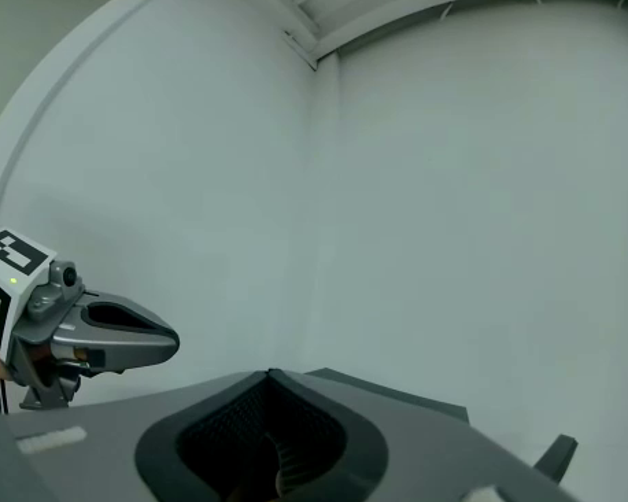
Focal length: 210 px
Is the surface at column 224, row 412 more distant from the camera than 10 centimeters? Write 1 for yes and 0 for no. 0
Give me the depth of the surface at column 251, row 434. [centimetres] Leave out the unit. 7.3
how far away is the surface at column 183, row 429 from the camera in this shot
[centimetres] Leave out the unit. 4.0
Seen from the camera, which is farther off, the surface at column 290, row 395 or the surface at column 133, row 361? surface at column 133, row 361
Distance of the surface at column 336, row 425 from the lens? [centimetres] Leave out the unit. 6.1
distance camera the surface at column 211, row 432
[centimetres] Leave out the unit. 5.0
